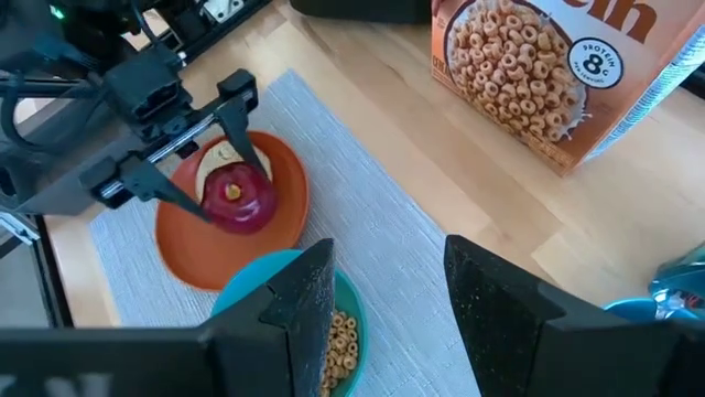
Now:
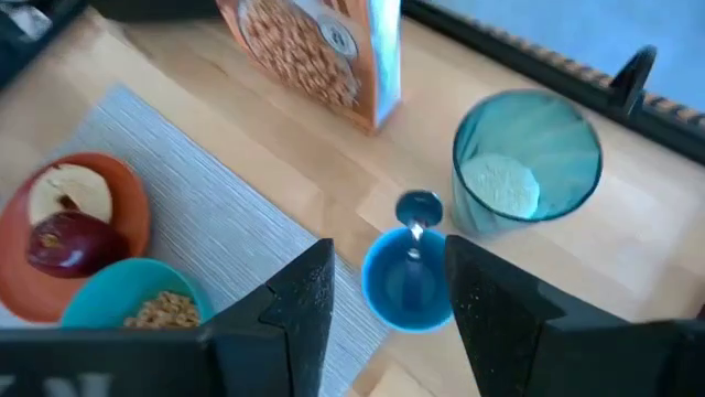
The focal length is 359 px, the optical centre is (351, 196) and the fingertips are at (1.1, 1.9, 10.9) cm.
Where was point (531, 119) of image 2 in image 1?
out of view
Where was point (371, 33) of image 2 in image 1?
[668, 66]
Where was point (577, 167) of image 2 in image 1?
out of view
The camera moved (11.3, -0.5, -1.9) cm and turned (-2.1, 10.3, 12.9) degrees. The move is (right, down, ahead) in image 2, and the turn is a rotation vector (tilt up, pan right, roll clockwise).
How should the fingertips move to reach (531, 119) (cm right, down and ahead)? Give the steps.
Match in image 1: out of view, so can't triangulate
Estimated depth ≈ 26.0 cm
Right of the camera = (x − centre x) × depth / focal length = (531 − 351) × 26.0 / 359 = 13.0 cm
Down from the camera = (y − centre y) × depth / focal length = (119 − 196) × 26.0 / 359 = -5.6 cm
Offset = (right, down, depth) − fingertips = (13.0, -5.6, 26.0) − (1.1, 1.9, 10.9) = (11.9, -7.5, 15.1) cm
Between the fingers? no
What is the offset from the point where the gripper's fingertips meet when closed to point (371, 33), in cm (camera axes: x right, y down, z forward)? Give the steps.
Match in image 1: (668, 66)
Lens distortion: small
Corrected for the turn = (668, 66) rotated by (2.1, -10.3, -12.9) degrees = (540, 13)
Shift in x = 540 − 371 = 169 px
Pixels from centre = 540 − 351 = 189 px
Depth = (focal length × move right − pixels from centre × move ahead) / shift = (359 × 11.3 − 189 × (-1.9)) / 169 = (4056.7 − (-359.1)) / 169 = 4415.8 / 169 = 26.1 cm
Right of the camera = (x − centre x) × depth / focal length = (371 − 351) × 26.1 / 359 = 1.5 cm
Down from the camera = (y − centre y) × depth / focal length = (33 − 196) × 26.1 / 359 = -11.9 cm
Offset = (right, down, depth) − fingertips = (1.5, -11.9, 26.1) − (1.1, 1.9, 10.9) = (0.4, -13.8, 15.2) cm
Between the fingers? no
